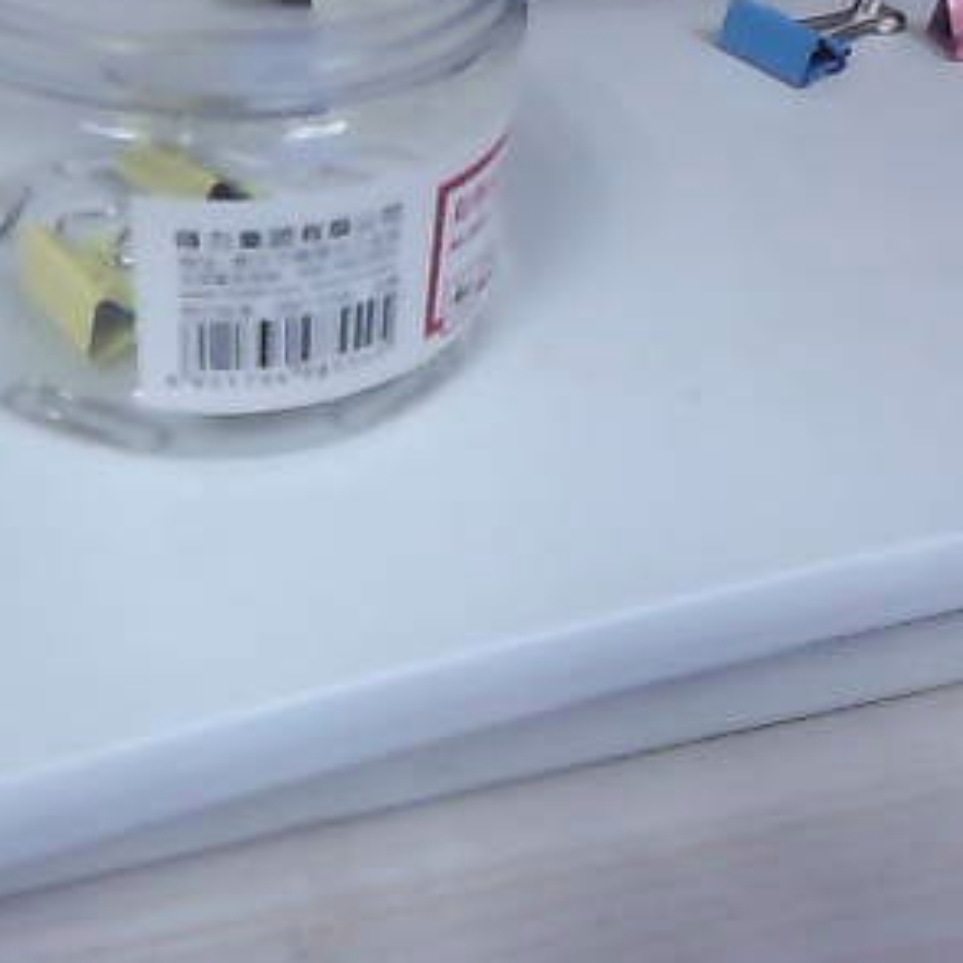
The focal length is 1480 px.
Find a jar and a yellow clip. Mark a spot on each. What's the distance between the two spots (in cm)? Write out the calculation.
Jar: pixel (283, 149), depth ≈ 19.9 cm
Yellow clip: pixel (80, 289), depth ≈ 21.4 cm
Gap in the image plane ≈ 3.4 cm
Depth gap = 21.4 − 19.9 = 1.5 cm
Straight-line distance = √(gap in the image plane² + depth gap²) = √(3.4² + 1.5²) = 3.7 cm
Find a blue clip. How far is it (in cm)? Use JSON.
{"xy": [794, 50], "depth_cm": 33.2}
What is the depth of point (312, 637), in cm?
20.8
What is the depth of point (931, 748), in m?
0.272
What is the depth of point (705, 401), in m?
0.250
